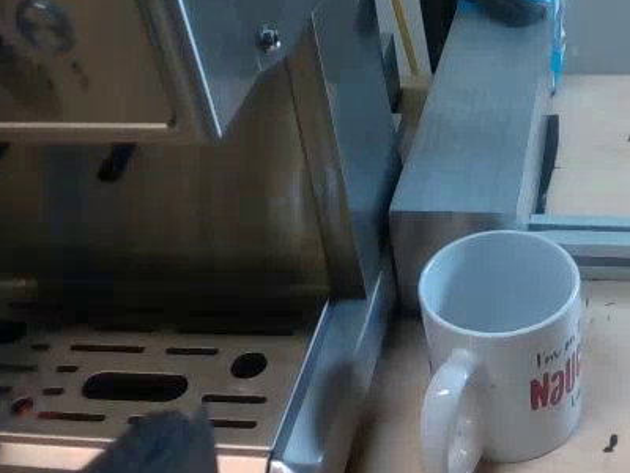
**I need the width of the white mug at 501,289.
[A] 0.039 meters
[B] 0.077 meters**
[B] 0.077 meters

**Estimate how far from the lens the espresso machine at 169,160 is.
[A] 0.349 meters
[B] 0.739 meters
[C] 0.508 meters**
[C] 0.508 meters

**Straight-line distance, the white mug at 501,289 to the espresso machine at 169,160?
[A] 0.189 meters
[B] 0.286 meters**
[A] 0.189 meters

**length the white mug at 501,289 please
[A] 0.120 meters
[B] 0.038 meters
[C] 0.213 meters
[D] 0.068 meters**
[A] 0.120 meters

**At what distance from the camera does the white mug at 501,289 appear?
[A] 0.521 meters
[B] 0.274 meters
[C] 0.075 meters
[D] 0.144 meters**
[A] 0.521 meters

